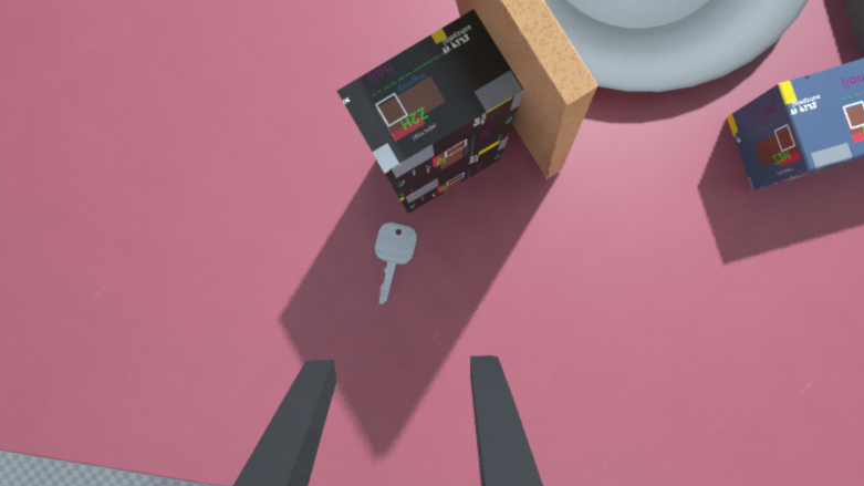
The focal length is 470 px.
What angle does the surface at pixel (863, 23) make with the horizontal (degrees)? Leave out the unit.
90
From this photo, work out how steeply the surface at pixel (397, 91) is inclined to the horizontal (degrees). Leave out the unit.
0
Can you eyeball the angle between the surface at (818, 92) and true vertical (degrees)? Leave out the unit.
90
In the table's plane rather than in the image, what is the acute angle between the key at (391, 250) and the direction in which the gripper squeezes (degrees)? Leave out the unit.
74
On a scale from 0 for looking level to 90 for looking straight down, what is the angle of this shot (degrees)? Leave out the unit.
83
